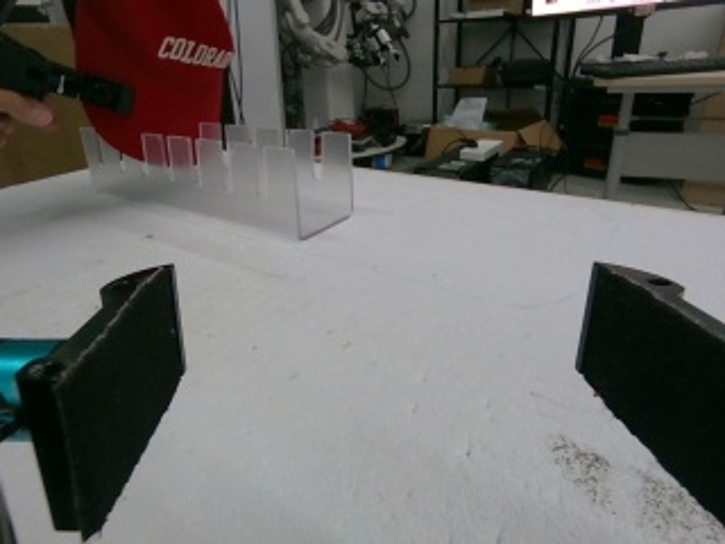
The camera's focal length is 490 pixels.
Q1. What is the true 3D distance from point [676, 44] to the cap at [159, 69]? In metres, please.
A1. Somewhere around 2.88 meters.

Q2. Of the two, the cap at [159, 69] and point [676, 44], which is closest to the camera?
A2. The cap at [159, 69], by the look of it.

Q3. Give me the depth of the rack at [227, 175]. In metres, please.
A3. Approximately 0.37 meters.

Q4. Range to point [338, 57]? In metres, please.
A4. Looks like 2.89 meters.

